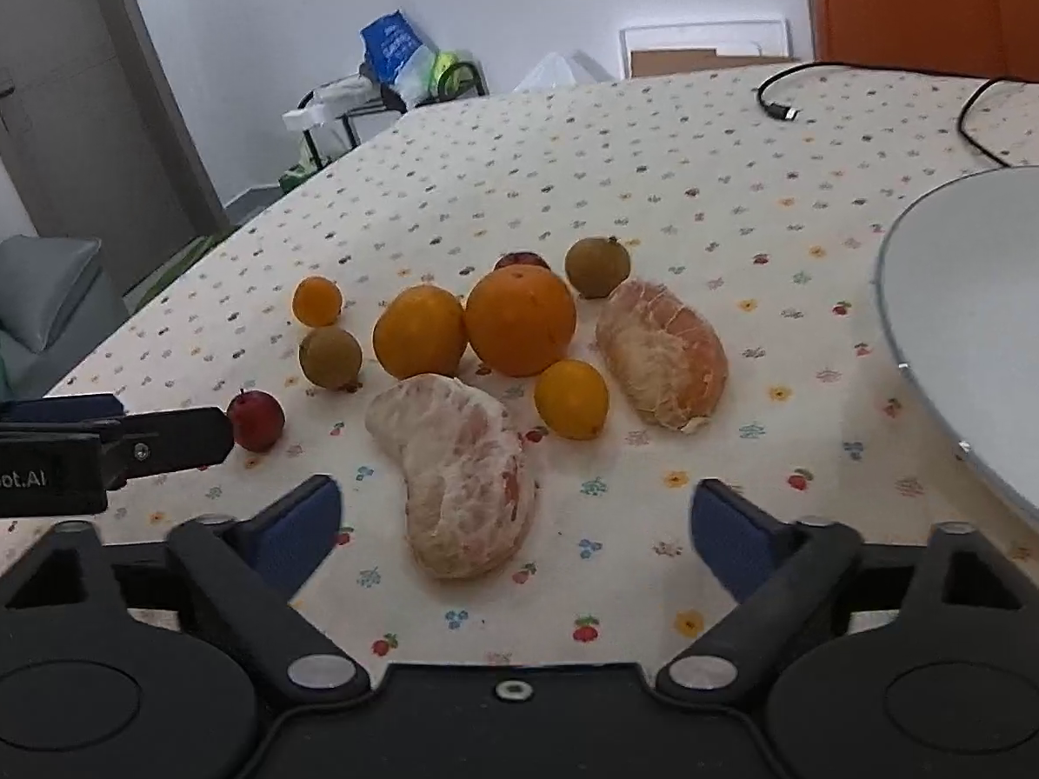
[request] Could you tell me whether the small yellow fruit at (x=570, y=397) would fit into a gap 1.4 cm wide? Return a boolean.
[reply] False
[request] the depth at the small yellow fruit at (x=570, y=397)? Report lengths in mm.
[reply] Roughly 206 mm
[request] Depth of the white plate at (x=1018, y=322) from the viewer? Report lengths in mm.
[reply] Roughly 186 mm
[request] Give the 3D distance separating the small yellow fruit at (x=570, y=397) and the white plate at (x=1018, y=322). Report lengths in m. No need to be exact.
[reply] Roughly 0.17 m
